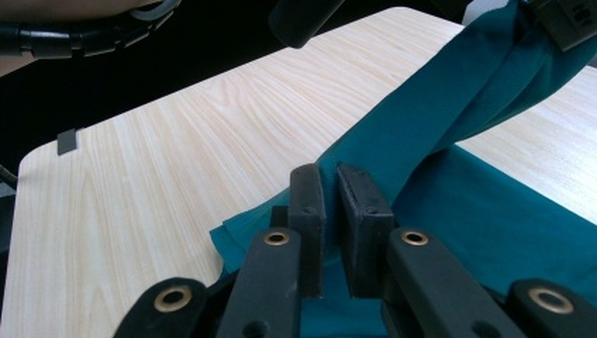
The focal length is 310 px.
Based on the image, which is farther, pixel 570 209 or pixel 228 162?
pixel 228 162

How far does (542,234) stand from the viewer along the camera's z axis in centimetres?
21.0

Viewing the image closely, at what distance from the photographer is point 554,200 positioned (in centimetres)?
23.4

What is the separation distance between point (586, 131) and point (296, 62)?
12.94 inches

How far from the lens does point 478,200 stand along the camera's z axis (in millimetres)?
236

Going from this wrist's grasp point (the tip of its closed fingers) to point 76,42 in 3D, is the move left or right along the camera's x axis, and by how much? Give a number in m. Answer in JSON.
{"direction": "left", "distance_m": 0.084}

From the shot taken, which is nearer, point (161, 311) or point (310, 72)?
point (161, 311)

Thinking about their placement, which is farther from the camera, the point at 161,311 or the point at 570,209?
the point at 570,209

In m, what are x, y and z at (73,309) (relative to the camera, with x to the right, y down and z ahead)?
(-0.163, 0.102, 0.222)

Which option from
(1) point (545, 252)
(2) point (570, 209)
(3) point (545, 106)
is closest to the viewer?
(1) point (545, 252)

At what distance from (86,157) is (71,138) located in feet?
0.166

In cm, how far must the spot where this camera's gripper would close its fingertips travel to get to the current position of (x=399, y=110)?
6.3

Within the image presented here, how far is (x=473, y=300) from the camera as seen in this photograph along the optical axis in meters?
0.052

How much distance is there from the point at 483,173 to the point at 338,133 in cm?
13.6

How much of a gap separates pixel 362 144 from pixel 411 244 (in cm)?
8.0

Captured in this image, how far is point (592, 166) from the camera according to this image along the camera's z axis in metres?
0.251

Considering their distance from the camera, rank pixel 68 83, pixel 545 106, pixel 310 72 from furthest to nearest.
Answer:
pixel 68 83
pixel 310 72
pixel 545 106

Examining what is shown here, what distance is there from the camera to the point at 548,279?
0.190 metres

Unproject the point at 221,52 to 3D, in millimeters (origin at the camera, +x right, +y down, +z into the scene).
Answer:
(-223, -340, 892)

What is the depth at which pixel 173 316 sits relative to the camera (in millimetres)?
52

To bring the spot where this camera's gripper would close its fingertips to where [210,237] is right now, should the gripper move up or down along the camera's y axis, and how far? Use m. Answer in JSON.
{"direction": "down", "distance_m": 0.047}

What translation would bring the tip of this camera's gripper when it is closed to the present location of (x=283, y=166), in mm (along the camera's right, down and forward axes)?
(-23, -9, 182)

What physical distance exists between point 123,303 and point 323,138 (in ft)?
0.725

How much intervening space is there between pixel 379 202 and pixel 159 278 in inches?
8.17

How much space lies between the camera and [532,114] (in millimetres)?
302

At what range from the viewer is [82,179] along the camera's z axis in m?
0.318

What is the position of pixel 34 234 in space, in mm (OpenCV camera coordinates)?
(-238, 59, 275)
